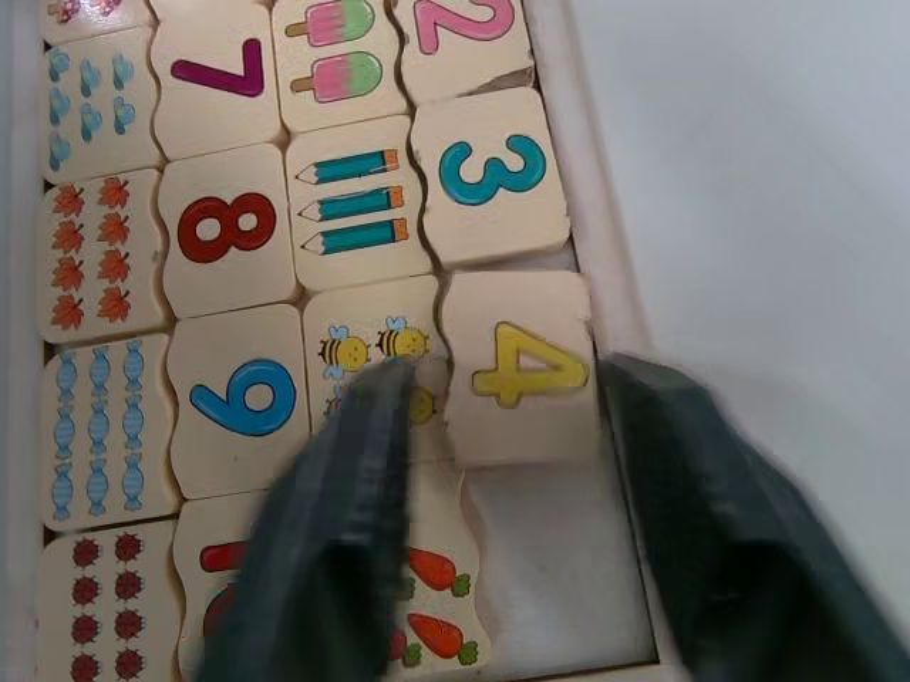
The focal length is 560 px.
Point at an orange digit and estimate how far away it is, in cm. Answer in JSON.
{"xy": [196, 249], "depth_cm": 11.7}
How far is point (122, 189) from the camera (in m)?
0.121
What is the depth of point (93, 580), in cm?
10.6
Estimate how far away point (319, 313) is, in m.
0.112
